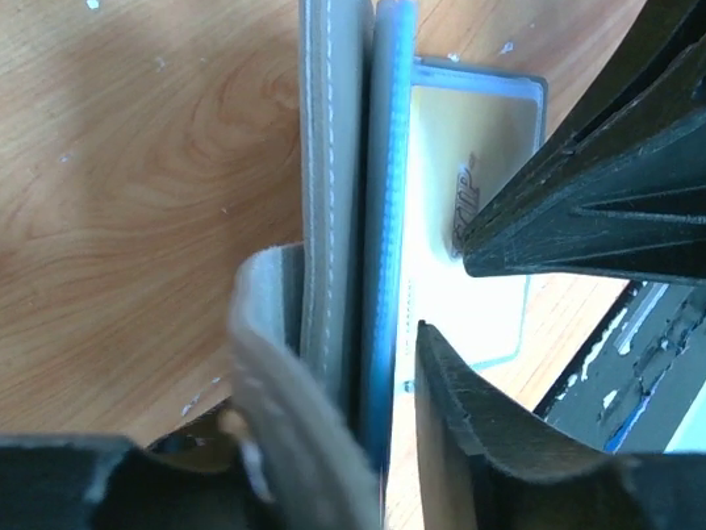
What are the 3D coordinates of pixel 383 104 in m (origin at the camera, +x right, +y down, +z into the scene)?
(0.005, -0.027, 0.097)

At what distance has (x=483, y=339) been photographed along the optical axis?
0.664ft

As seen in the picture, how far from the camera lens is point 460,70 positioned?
0.172 metres

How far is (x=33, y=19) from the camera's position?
108 mm

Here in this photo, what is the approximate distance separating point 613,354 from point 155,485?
277 millimetres

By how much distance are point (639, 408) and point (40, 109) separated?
30.3cm

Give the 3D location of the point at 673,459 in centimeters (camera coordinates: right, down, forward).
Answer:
(1.9, 1.2, 3.3)

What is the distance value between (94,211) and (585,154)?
0.117 m

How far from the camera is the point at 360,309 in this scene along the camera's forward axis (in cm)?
10.2

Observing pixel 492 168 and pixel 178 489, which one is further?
pixel 492 168

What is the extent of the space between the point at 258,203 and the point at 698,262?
4.86 inches

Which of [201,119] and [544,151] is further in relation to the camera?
[544,151]

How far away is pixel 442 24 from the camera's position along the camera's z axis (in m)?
0.169

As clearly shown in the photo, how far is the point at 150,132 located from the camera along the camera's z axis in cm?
12.5

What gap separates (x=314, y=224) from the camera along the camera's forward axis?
0.097 meters

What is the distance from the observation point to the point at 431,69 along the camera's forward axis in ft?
0.538

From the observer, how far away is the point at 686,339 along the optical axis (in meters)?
0.316

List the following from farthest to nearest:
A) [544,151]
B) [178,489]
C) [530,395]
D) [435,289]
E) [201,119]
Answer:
[530,395]
[435,289]
[544,151]
[201,119]
[178,489]

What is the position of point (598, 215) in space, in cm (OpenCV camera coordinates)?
(6.6, -1.3, 14.9)

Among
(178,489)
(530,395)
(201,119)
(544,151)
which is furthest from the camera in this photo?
(530,395)

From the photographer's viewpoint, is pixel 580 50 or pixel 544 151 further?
pixel 580 50

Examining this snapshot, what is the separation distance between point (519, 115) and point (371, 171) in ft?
0.357
